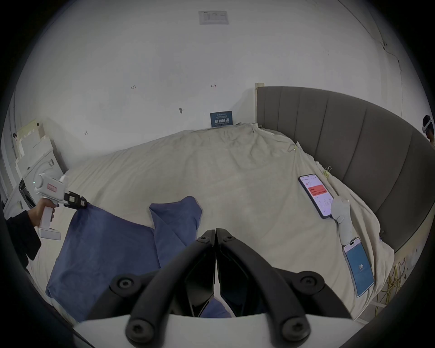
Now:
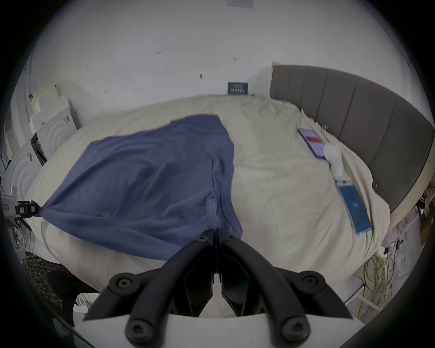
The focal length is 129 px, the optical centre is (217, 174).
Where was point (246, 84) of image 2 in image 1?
[230, 112]
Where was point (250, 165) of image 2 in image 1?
hidden
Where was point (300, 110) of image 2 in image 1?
[296, 143]
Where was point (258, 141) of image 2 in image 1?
[256, 213]
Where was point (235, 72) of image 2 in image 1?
[217, 100]
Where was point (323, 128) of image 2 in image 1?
[326, 170]
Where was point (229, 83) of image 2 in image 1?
[212, 115]
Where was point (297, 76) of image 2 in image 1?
[288, 101]
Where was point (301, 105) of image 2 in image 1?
[296, 137]
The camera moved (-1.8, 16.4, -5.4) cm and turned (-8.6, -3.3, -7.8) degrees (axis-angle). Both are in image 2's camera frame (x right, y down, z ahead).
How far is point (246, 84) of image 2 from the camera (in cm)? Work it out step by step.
Same point in image 1: (230, 112)
Lens distortion: too large to triangulate
Depth: about 92.7 cm
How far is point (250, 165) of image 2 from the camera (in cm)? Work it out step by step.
Same point in image 1: hidden, so can't triangulate
Depth: about 28.8 cm
